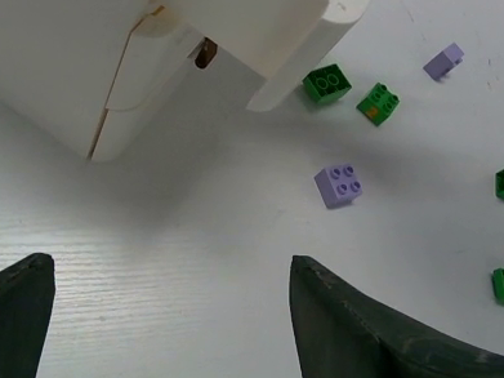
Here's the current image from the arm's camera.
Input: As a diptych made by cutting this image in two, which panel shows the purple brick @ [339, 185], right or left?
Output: Right.
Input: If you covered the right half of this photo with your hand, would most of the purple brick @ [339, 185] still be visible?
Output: No.
